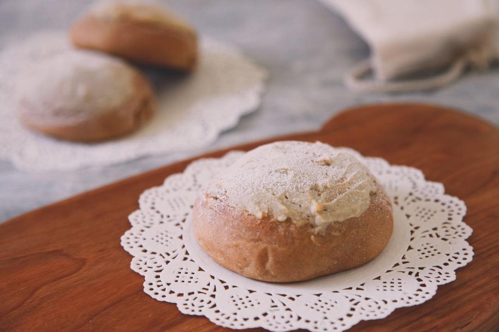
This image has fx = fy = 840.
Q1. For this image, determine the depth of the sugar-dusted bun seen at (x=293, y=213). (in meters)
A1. The sugar-dusted bun seen at (x=293, y=213) sits about 0.399 m away.

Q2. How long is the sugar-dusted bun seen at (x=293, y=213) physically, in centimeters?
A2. I make the sugar-dusted bun seen at (x=293, y=213) about 9.5 cm.

